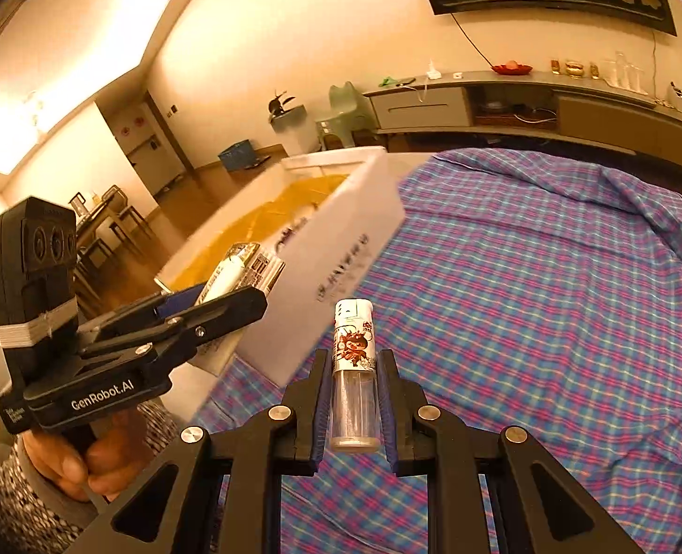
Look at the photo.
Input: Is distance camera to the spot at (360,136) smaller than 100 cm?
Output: No.
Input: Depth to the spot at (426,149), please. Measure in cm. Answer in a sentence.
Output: From where the picture was taken, the spot at (426,149) is about 161.7 cm away.
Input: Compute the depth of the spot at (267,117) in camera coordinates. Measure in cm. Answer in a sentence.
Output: The depth of the spot at (267,117) is 257.1 cm.
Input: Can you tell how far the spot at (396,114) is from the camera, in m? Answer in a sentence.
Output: Measured from the camera, the spot at (396,114) is 1.497 m away.
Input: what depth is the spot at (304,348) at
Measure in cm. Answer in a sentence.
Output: From the viewpoint of this photo, the spot at (304,348) is 28.9 cm away.
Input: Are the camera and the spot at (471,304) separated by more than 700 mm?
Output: No.
